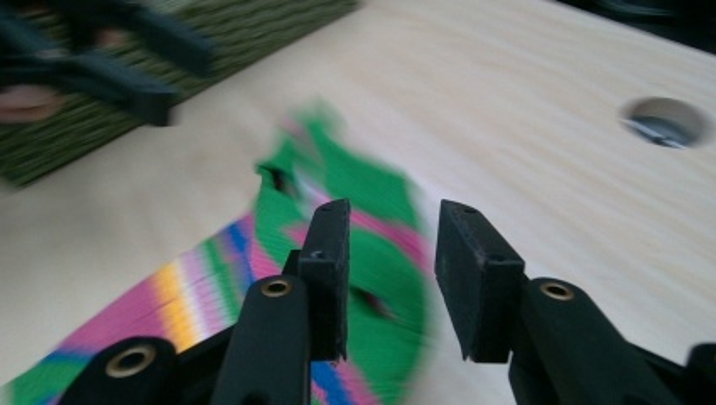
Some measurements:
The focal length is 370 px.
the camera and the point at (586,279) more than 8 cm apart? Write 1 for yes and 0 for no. 1
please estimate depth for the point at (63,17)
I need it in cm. Somewhere near 19.4 cm.
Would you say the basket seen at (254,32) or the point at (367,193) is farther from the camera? The basket seen at (254,32) sits farther back.
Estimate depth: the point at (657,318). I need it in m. 0.177 m from the camera.
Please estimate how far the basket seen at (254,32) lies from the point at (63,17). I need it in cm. 18.3 cm
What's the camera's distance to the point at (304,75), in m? Maybe 0.344 m.
